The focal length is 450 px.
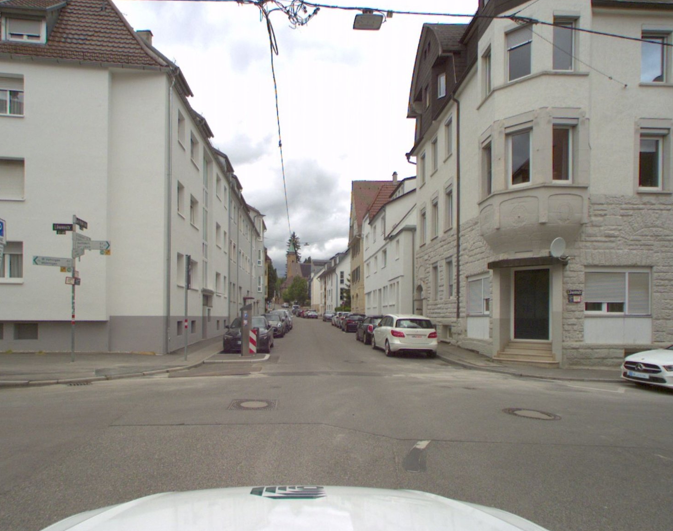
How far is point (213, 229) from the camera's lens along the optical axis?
23.9 m

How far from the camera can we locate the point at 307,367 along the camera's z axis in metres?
12.2

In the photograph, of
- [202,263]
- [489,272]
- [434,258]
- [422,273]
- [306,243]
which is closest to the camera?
[489,272]

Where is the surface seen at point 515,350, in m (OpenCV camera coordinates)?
(5.74, 2.79, 15.35)

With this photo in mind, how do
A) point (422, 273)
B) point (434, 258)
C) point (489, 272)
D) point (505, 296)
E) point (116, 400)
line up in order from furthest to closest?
point (422, 273), point (434, 258), point (489, 272), point (505, 296), point (116, 400)

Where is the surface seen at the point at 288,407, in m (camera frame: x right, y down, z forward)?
(-0.77, 2.20, 6.82)

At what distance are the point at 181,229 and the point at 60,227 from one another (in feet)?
18.4

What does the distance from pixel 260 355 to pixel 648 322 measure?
12.2 meters

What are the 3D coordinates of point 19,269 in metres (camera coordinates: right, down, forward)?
(-10.85, 0.09, 14.14)

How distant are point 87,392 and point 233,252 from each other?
24.2 m

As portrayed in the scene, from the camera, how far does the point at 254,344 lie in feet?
46.3

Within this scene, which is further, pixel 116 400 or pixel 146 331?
pixel 146 331

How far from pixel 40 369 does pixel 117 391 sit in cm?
411

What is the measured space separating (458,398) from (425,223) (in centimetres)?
1864

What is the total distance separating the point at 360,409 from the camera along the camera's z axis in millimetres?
6860

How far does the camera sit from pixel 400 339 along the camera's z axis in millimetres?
16121

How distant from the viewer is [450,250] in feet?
68.8

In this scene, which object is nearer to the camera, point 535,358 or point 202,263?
point 535,358

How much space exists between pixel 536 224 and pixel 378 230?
82.0ft

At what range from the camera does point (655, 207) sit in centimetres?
1555

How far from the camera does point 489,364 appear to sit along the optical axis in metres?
14.1

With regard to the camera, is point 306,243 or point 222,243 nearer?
point 222,243

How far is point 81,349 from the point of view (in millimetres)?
14265
